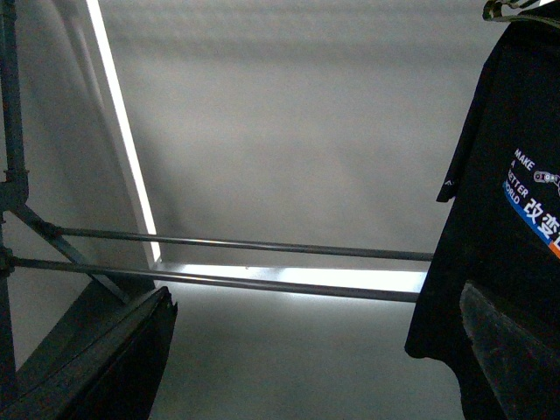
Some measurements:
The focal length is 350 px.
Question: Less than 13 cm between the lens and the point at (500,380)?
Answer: yes

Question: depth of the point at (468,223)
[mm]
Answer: about 656 mm

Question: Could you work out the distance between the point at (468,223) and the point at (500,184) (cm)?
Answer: about 9.1 cm

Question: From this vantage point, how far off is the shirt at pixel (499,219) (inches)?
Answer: about 24.2 in

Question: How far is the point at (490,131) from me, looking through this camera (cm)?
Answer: about 58.2 cm

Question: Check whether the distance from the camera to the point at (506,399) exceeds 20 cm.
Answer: no

